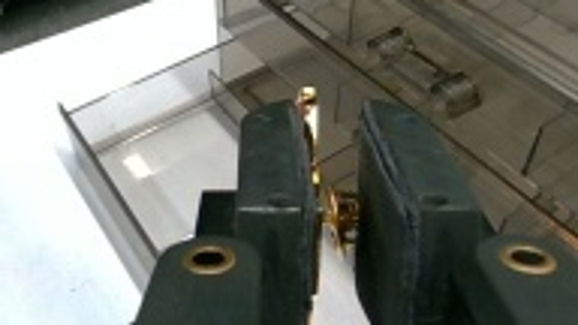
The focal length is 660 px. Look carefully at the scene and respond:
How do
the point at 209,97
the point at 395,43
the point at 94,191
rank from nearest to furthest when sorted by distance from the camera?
the point at 395,43, the point at 94,191, the point at 209,97

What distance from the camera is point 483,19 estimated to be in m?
0.17

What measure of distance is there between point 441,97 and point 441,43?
0.049 feet

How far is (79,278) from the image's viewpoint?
23.5 cm

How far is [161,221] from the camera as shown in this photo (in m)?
0.25

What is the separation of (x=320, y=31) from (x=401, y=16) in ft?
0.14

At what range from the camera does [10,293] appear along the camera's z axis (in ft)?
0.76

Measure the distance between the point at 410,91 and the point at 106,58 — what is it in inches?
7.33

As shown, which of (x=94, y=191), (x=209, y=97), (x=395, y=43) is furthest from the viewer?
(x=209, y=97)

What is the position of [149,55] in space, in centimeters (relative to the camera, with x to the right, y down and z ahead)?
(-7.0, -5.4, 32.4)

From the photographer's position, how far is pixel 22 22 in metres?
1.33

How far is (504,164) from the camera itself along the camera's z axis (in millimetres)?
174

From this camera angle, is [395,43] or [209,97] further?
[209,97]

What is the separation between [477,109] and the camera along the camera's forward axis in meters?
0.17

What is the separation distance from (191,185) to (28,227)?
0.211ft

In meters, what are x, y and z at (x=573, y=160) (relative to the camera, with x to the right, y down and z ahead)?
(0.067, -0.001, 0.156)

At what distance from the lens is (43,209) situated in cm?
25.6

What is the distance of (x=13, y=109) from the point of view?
0.966 feet

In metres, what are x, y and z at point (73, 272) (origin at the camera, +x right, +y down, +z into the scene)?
(-0.078, 0.039, 0.236)

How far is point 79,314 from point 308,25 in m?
0.13

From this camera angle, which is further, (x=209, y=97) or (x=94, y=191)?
(x=209, y=97)

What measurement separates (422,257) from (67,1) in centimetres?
143.7
